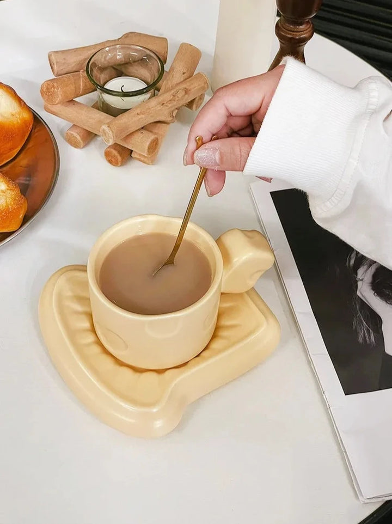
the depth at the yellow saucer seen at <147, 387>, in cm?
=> The yellow saucer seen at <147, 387> sits about 55.7 cm away.
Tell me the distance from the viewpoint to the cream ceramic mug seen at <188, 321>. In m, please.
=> Its depth is about 0.532 m.
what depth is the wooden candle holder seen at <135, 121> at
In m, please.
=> It's 0.686 m away.
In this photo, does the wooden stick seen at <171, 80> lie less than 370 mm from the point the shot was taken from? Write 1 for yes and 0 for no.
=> 0
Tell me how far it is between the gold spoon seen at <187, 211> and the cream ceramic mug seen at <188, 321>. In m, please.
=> My estimate is 0.074 m.
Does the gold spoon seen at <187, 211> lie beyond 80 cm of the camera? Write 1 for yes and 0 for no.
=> 0
